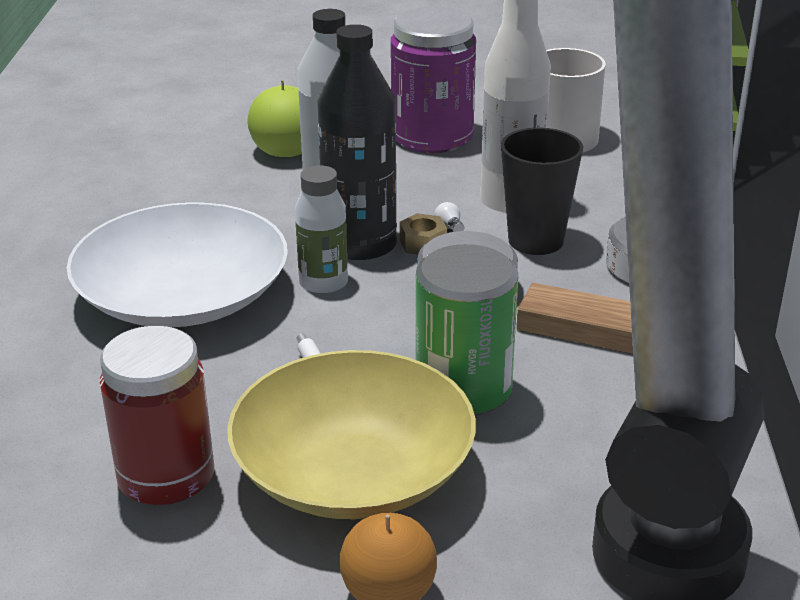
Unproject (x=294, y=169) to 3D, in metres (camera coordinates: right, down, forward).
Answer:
(-0.107, -0.132, 1.263)

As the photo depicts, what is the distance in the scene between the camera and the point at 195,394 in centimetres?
81.6

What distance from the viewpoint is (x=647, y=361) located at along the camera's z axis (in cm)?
70.7

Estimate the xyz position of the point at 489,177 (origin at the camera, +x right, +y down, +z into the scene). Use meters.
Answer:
(0.085, -0.116, 1.178)

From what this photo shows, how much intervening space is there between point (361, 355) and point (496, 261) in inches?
4.80

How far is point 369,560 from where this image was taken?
0.741m

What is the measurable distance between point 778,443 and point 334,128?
44.17 inches

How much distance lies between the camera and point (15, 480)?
2.865 ft

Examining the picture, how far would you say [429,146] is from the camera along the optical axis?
1.281 metres

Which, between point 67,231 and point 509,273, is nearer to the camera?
point 509,273

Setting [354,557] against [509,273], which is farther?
[509,273]

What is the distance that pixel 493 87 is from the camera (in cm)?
112.7

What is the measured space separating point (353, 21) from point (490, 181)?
0.514 meters

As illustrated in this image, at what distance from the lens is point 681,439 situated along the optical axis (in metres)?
0.704

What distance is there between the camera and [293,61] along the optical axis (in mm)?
1497

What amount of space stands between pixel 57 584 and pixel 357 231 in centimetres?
43.1
